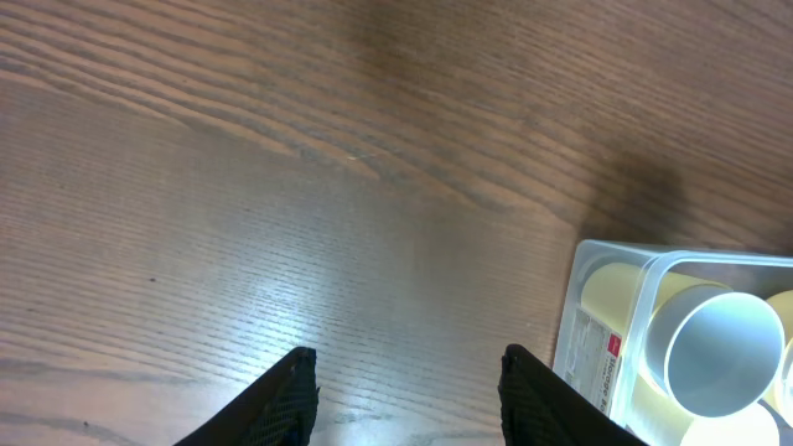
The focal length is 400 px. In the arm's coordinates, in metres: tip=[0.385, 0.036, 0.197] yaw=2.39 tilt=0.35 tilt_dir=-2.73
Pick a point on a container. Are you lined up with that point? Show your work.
Container: at (599, 358)
Where the gripper would land: (357, 231)
Offset right in the image ~ 0.154 m
Offset up in the image ~ -0.075 m
Image right, in the arm's axes = (cos(yaw), sin(yaw)) = (cos(2.39), sin(2.39)) = (-0.731, 0.683)
Image up, in the arm's axes = (-sin(yaw), cos(yaw)) = (-0.683, -0.731)
Move = offset right * image right + offset up * image up = 0.154 * (-0.731, 0.683) + (-0.075) * (-0.683, -0.731) = (-0.061, 0.160) m
New position = tip + move = (0.385, 0.036) + (-0.061, 0.160) = (0.324, 0.196) m
Distance to move = sqrt((-0.061)**2 + 0.160**2) = 0.171 m
Lined up (within 0.02 m)? 0.171 >= 0.02, so no
